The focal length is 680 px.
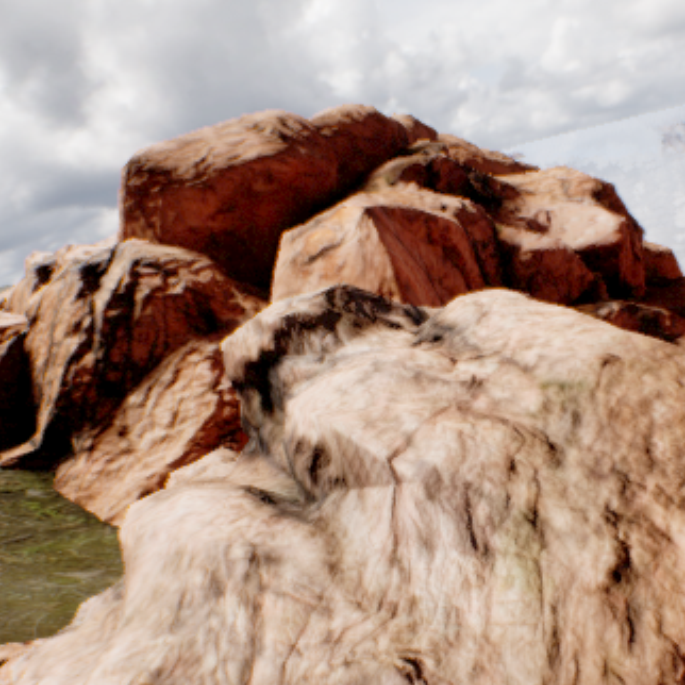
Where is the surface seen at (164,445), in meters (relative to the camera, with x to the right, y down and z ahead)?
(-8.22, 5.20, 34.67)

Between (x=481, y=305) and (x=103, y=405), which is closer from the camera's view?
(x=481, y=305)

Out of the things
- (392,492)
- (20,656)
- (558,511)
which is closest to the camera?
(558,511)

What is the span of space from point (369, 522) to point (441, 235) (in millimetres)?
34643

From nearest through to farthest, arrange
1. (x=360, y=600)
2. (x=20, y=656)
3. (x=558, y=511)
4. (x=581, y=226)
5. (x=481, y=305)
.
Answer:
(x=558, y=511)
(x=360, y=600)
(x=481, y=305)
(x=20, y=656)
(x=581, y=226)

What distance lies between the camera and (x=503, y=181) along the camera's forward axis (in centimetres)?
4991

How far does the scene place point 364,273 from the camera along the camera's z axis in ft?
97.5

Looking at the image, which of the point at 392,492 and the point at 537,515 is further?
the point at 392,492

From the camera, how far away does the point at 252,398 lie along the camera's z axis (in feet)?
15.5

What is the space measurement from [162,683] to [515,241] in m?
41.5

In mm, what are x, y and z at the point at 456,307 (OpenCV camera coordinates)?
(646, -182, 3773)

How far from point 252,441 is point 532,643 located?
3262 mm

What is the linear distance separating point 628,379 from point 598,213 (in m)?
47.0

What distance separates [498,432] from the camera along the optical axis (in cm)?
233

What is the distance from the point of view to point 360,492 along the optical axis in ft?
8.32

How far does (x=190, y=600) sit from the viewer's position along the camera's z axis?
2476 millimetres

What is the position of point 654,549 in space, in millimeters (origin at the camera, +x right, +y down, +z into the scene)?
(882, 585, 1747)

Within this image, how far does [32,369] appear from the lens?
41.9 meters

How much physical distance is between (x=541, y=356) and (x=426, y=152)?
4861cm

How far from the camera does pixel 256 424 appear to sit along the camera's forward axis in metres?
4.71

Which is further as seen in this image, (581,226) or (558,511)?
(581,226)

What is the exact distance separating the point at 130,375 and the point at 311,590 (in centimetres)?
3693

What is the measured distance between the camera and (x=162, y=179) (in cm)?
4156
